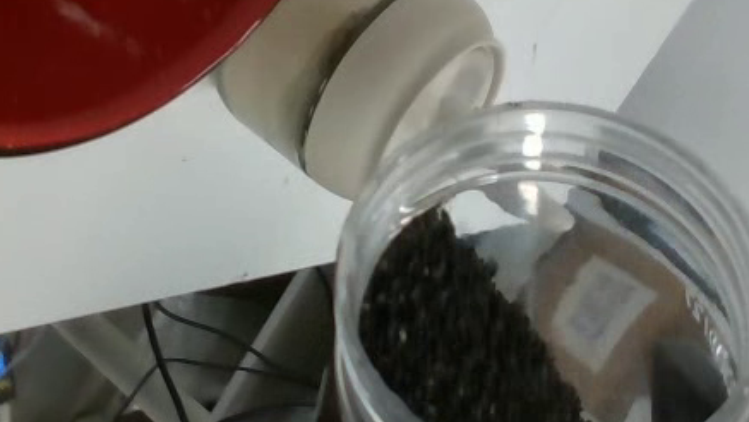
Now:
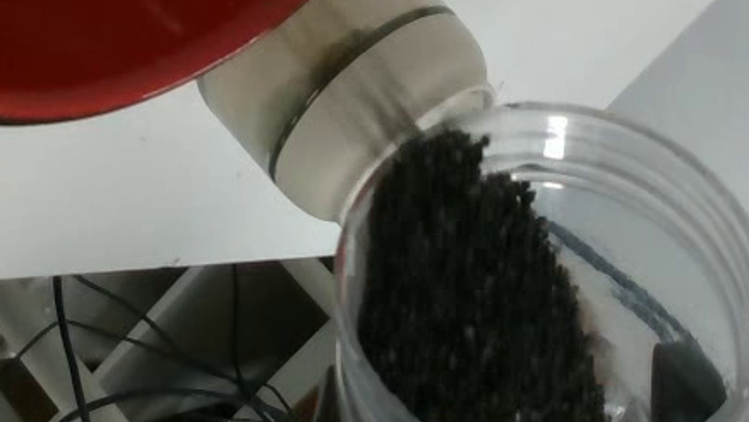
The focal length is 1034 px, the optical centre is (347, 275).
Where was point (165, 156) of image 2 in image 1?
[208, 174]
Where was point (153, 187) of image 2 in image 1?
[203, 206]
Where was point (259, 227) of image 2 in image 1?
[318, 229]
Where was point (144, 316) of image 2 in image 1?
[250, 347]
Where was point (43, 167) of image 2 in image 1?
[93, 202]
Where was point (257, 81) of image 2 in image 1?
[270, 81]
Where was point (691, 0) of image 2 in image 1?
out of view
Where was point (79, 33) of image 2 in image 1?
[78, 60]
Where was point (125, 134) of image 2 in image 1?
[164, 158]
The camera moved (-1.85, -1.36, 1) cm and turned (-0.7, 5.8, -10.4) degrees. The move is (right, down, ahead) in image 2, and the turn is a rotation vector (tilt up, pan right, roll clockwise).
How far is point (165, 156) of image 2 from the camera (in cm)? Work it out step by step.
In image 1: (208, 174)
Lens distortion: small
Corrected for the turn = (208, 174) rotated by (0.7, -5.8, 10.4) degrees = (122, 126)
Shift in x = 122 - 165 = -43 px
Pixels from centre = 122 - 347 = -225 px
Depth = (focal length * move right - pixels from centre * move ahead) / shift = (1034 * (-1.85) - (-225) * 1) / (-43) = (-1912.9 - (-225)) / (-43) = -1687.9 / (-43) = 39.3 cm
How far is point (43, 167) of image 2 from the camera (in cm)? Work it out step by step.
In image 1: (93, 202)
Lens distortion: small
Corrected for the turn = (93, 202) rotated by (0.7, -5.8, 10.4) degrees = (-2, 131)
Shift in x = -2 - 43 = -45 px
Pixels from centre = -2 - 347 = -349 px
Depth = (focal length * move right - pixels from centre * move ahead) / shift = (1034 * (-1.85) - (-349) * 1) / (-45) = (-1912.9 - (-349)) / (-45) = -1563.9 / (-45) = 34.8 cm
